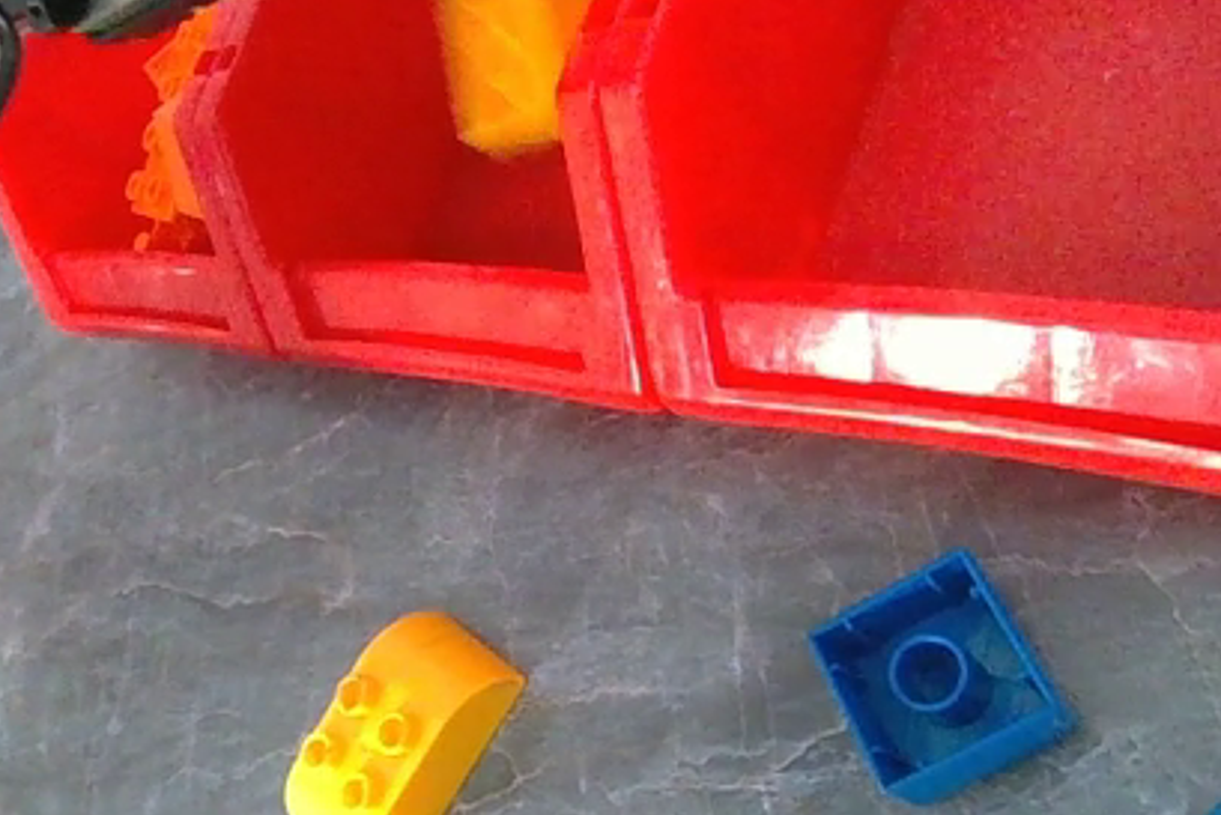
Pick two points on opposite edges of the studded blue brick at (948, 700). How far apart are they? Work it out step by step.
Actual span ~ 3.5 cm
Edge pixels: (886, 588), (989, 774)
Span in pixels = sqrt((989 - 886)**2 + (774 - 588)**2) = 213 px
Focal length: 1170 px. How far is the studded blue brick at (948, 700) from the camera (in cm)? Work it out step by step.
Distance from the camera = focal length * actual span / span in pixels = 1170 * 3.5 / 213 = 19.2 cm
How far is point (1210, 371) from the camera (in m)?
0.17
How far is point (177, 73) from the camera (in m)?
0.37
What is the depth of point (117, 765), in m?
0.34
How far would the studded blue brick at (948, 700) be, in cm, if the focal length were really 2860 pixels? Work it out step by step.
Distance from the camera = focal length * actual span / span in pixels = 2860 * 3.5 / 213 = 47.0 cm
